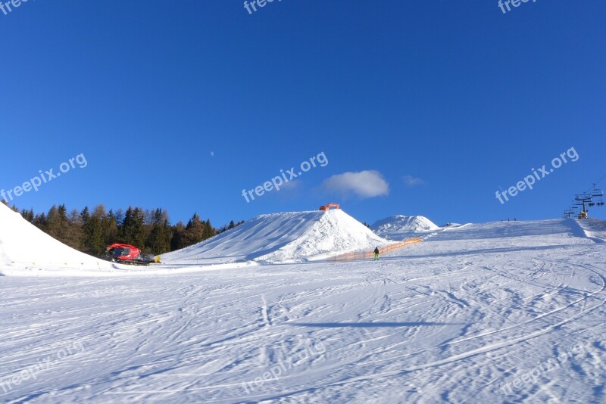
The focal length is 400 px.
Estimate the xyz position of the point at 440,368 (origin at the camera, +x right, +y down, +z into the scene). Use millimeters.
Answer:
(1924, 2337, 5570)

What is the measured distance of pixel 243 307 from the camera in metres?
11.2

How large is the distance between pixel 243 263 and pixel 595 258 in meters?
23.4

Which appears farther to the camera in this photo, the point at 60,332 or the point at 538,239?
the point at 538,239

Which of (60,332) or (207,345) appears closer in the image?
(207,345)

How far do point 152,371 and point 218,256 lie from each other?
40.3 m

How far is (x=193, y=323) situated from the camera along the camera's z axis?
9.13 m

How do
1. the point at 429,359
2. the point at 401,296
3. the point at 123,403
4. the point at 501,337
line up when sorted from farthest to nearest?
the point at 401,296
the point at 501,337
the point at 429,359
the point at 123,403

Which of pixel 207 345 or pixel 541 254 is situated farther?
pixel 541 254

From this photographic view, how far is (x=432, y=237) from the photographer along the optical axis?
48.7m

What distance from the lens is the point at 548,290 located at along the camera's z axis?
468 inches

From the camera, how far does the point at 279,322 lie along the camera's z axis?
9016mm

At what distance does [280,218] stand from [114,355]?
2161 inches

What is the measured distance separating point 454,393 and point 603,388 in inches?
70.9

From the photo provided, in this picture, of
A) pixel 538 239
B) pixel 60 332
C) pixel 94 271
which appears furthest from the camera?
pixel 538 239

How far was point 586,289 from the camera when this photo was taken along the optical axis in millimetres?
11883

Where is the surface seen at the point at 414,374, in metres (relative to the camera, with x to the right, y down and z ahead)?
(1.51, 2.33, 5.37)

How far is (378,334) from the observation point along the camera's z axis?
7.56 meters

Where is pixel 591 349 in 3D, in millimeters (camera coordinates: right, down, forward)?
(4500, 2312, 6215)

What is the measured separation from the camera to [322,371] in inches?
223

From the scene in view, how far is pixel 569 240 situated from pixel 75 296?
38.2 meters

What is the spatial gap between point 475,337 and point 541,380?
2.01 m

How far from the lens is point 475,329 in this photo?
25.2 feet
